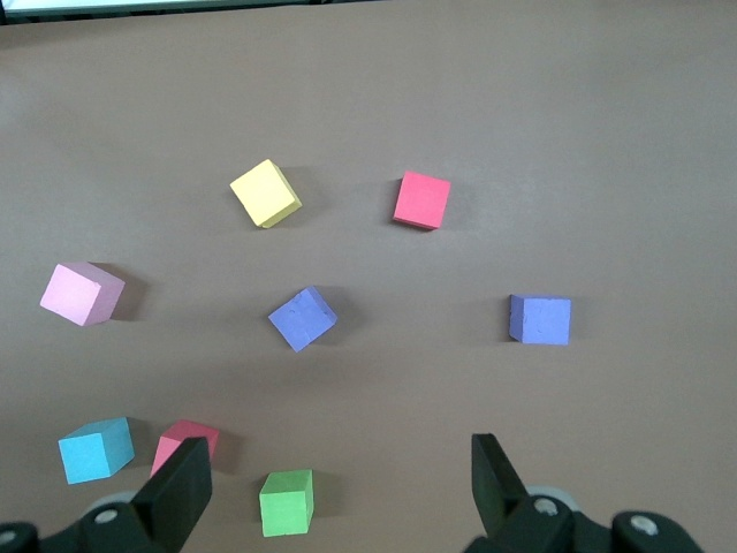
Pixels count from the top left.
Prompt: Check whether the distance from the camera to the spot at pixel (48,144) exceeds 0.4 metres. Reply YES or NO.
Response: YES.

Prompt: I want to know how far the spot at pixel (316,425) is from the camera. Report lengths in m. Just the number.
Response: 0.63

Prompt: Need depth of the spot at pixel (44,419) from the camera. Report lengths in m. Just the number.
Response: 0.64

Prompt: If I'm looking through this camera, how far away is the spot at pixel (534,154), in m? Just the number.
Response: 0.60

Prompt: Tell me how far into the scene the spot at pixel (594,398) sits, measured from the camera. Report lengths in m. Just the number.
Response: 0.62

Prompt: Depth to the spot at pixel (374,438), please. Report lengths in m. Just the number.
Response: 0.63

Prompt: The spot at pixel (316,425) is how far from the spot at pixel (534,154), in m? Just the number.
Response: 0.48

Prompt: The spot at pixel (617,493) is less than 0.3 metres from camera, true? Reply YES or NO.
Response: NO.

